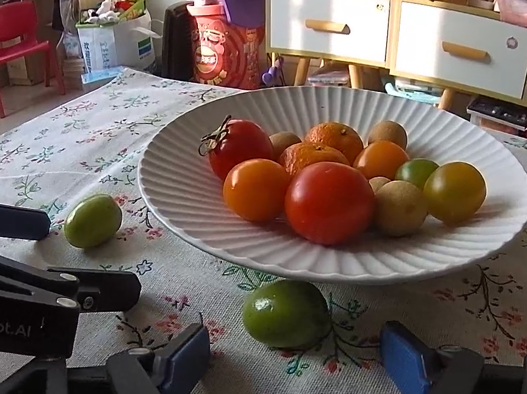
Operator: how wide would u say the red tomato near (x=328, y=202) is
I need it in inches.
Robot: 1.5in
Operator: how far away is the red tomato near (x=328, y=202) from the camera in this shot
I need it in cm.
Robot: 16.5cm
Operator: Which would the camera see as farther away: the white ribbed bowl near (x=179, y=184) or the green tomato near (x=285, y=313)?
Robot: The white ribbed bowl
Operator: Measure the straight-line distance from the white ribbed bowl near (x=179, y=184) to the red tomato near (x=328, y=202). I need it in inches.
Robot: 3.0in
